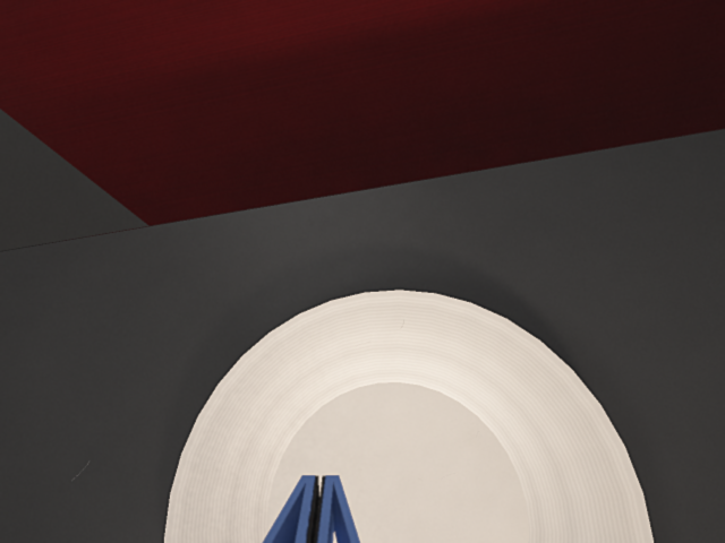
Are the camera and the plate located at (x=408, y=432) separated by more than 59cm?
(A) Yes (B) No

B

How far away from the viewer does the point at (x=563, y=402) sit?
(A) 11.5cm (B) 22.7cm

B

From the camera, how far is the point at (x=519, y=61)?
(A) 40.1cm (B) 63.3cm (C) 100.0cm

B

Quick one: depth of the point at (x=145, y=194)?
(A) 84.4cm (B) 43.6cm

A

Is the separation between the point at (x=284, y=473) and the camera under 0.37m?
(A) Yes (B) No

A

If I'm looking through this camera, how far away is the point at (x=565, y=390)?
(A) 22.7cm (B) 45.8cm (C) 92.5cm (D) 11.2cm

A

